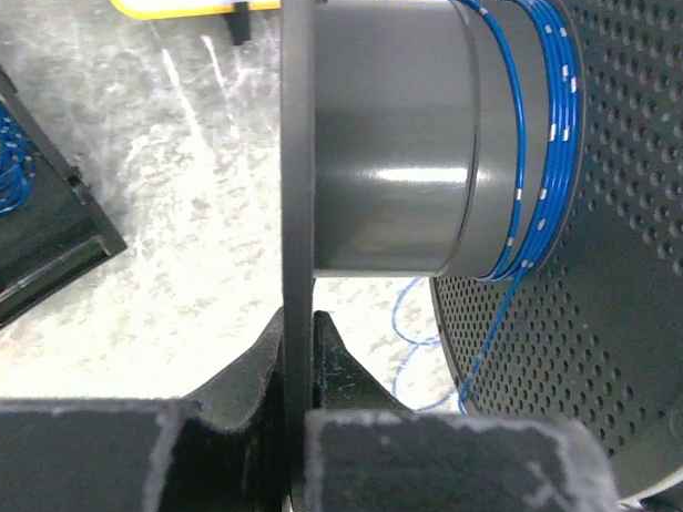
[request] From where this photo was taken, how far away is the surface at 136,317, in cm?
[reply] 40.4 centimeters
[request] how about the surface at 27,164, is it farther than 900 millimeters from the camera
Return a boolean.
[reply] False
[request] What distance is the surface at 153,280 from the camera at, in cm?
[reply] 40.9 centimeters
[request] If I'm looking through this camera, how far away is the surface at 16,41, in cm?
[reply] 36.5 centimeters
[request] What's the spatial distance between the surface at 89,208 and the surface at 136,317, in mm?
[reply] 117 millimeters
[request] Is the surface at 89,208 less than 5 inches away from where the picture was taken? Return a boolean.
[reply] False
